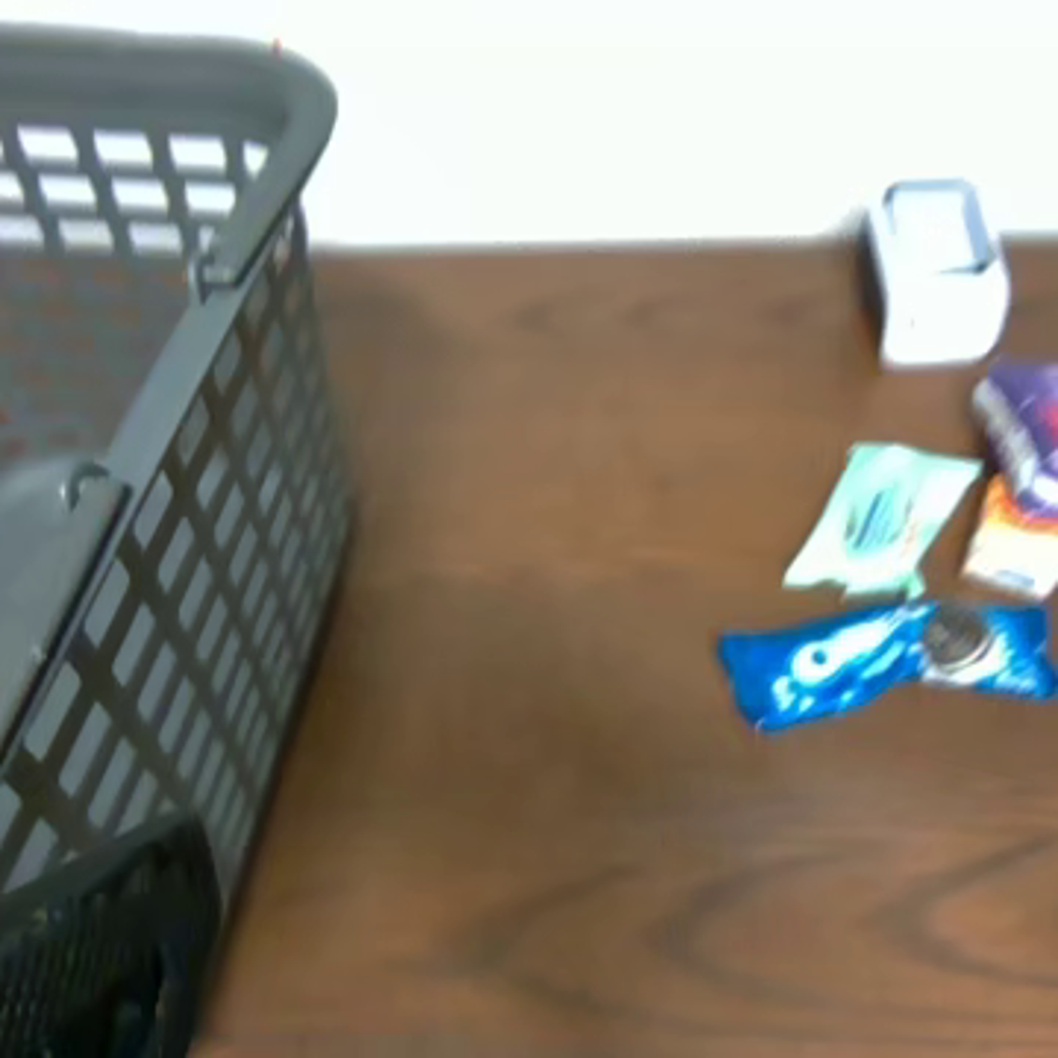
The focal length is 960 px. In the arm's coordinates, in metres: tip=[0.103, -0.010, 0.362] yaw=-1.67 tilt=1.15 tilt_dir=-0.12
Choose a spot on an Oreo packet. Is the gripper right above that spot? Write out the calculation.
Oreo packet: pixel (812, 671)
Spot straight below the gripper: below the picture
Error right in the picture ≈ 0.099 m
Error up in the picture ≈ 0.240 m
Picture right, in the arm's axes = (cos(yaw), sin(yaw)) = (cos(-1.67), sin(-1.67)) = (-0.099, -0.995)
Picture up, in the arm's axes = (-sin(yaw), cos(yaw)) = (0.995, -0.099)
Move = error right · picture right + error up · picture up = 0.099 · (-0.099, -0.995) + 0.240 · (0.995, -0.099) = (0.229, -0.122) m
Target = tip + move = (0.103, -0.010) + (0.229, -0.122) = (0.332, -0.132) m
Length of the move = √(0.229² + (-0.122)²) = 0.259 m
Lined up (within 0.02 m)? 0.259 ≥ 0.02, so no
